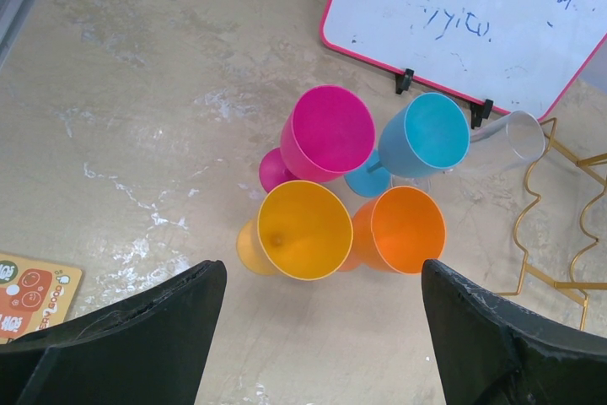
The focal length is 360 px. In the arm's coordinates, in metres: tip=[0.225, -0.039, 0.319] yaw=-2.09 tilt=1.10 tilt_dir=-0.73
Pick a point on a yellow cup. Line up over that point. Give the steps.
Yellow cup: at (294, 240)
Going straight down, the gripper lands at: (232, 280)
Gap right in the image ≈ 0.056 m
Gap up in the image ≈ 0.043 m
Image right, in the arm's axes = (cos(yaw), sin(yaw)) = (cos(-2.09), sin(-2.09)) = (-0.496, -0.868)
Image up, in the arm's axes = (-sin(yaw), cos(yaw)) = (0.868, -0.496)
Move = gap right × image right + gap up × image up = 0.056 × (-0.496, -0.868) + 0.043 × (0.868, -0.496) = (0.010, -0.070) m
New position = tip + move = (0.225, -0.039) + (0.010, -0.070) = (0.235, -0.109) m
Length of the move = √(0.010² + (-0.070)²) = 0.071 m
Lined up before the move (within 0.02 m)? 0.071 ≥ 0.02, so no
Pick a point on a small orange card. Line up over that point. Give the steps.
Small orange card: at (26, 286)
Going straight down, the gripper lands at: (232, 280)
Gap right in the image ≈ -0.194 m
Gap up in the image ≈ -0.009 m
Image right, in the arm's axes = (cos(yaw), sin(yaw)) = (cos(-2.09), sin(-2.09)) = (-0.496, -0.868)
Image up, in the arm's axes = (-sin(yaw), cos(yaw)) = (0.868, -0.496)
Move = gap right × image right + gap up × image up = -0.194 × (-0.496, -0.868) + (-0.009) × (0.868, -0.496) = (0.088, 0.173) m
New position = tip + move = (0.225, -0.039) + (0.088, 0.173) = (0.313, 0.134) m
Length of the move = √(0.088² + 0.173²) = 0.194 m
Lined up before the move (within 0.02 m)? 0.194 ≥ 0.02, so no
